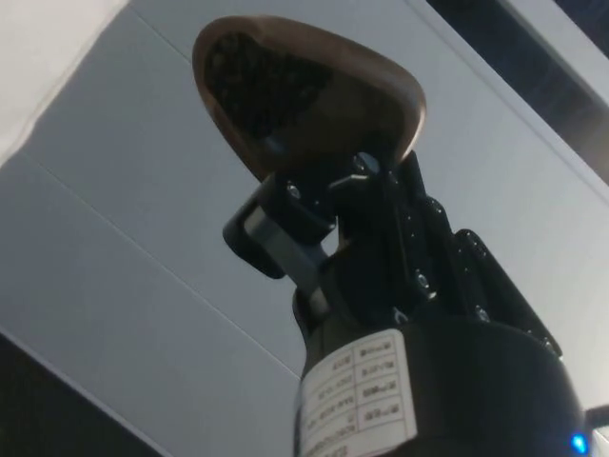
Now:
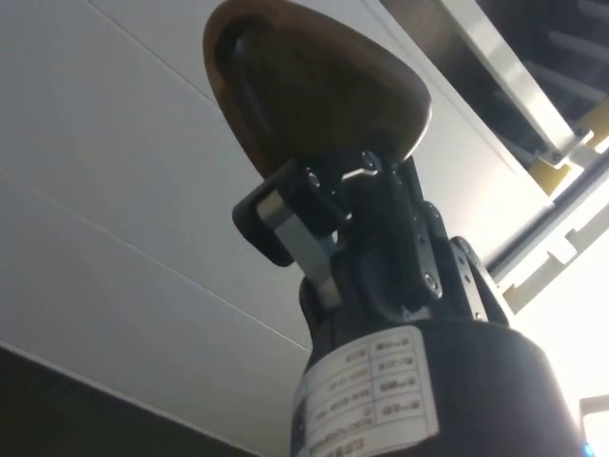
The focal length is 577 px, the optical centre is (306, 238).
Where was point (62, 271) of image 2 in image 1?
[212, 376]
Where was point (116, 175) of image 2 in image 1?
[273, 289]
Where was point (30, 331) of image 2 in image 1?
[177, 431]
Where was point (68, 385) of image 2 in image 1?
out of view
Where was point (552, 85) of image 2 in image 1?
out of view
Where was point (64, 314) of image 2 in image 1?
[208, 419]
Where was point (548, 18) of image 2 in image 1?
out of view
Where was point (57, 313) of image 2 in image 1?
[202, 417]
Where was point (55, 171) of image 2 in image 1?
[220, 280]
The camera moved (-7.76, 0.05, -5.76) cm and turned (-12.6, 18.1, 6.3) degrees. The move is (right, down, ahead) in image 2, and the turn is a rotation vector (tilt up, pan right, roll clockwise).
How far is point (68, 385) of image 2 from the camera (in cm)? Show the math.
Same point in image 1: out of view, so can't triangulate
Estimated depth ~ 178.9 cm
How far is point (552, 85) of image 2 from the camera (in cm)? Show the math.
Same point in image 1: out of view, so can't triangulate
Estimated depth ~ 329.9 cm
